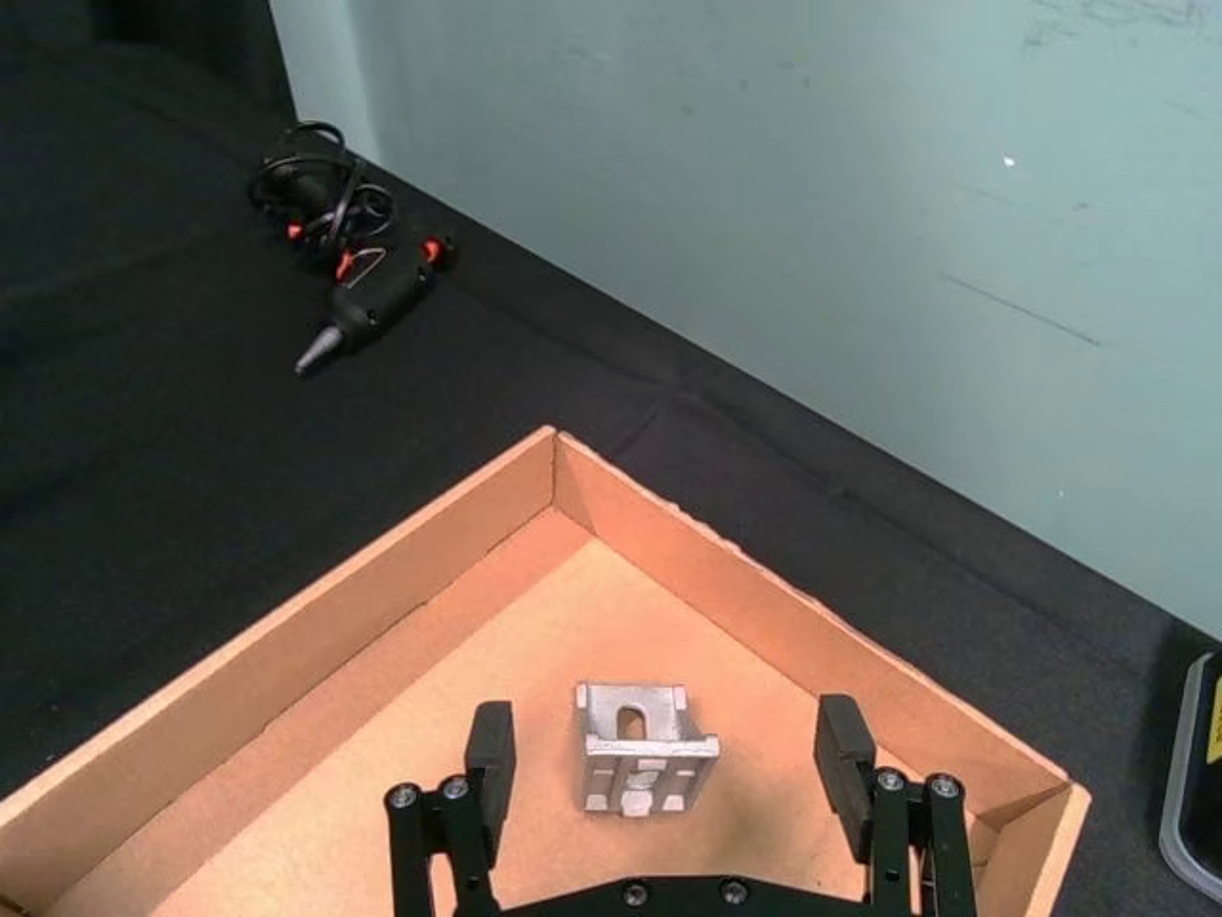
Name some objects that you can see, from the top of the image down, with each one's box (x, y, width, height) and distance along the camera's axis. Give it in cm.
1. cardboard box: [0, 430, 1088, 487]; 21.8 cm
2. silver metal bracket: [577, 682, 143, 136]; 19.2 cm

